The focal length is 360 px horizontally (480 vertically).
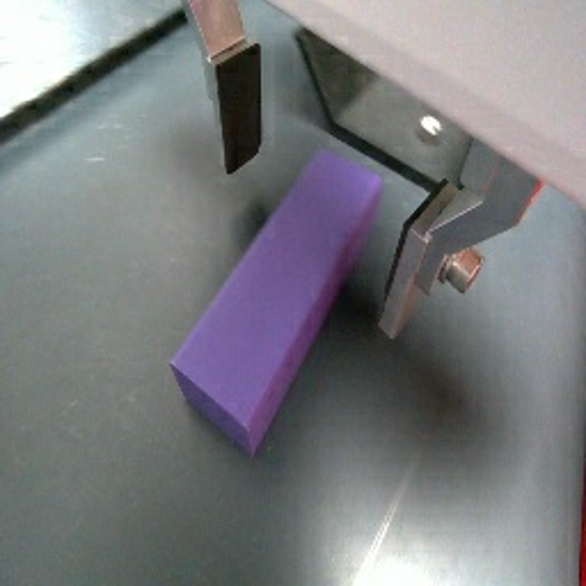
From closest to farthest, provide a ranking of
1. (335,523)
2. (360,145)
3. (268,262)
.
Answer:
(335,523), (268,262), (360,145)

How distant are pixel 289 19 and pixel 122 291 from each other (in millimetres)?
212

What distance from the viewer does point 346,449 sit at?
122mm

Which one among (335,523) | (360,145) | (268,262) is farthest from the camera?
(360,145)

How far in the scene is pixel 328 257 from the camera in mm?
135

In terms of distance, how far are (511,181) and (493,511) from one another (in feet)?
0.25

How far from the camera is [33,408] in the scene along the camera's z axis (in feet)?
0.43

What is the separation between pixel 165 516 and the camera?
11.3 cm

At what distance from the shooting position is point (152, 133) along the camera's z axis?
20.8 centimetres

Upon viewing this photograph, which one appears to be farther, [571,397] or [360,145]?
[360,145]

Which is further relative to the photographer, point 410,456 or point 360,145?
point 360,145

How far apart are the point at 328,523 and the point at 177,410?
0.196 feet

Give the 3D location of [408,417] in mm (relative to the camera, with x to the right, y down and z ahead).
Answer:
(44, 33, 127)

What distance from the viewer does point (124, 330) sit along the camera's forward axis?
14.6cm

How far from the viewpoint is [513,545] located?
10.8cm

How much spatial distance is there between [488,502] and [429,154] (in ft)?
0.41

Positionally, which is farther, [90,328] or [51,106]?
[51,106]

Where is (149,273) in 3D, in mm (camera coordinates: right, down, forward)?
(-61, -7, 159)

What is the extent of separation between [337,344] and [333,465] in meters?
0.04

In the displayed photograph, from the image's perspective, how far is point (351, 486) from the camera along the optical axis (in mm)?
117

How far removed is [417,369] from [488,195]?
59 mm

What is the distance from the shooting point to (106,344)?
0.14 meters

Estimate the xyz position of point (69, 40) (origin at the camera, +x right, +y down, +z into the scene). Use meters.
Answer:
(-0.137, -0.122, 0.225)
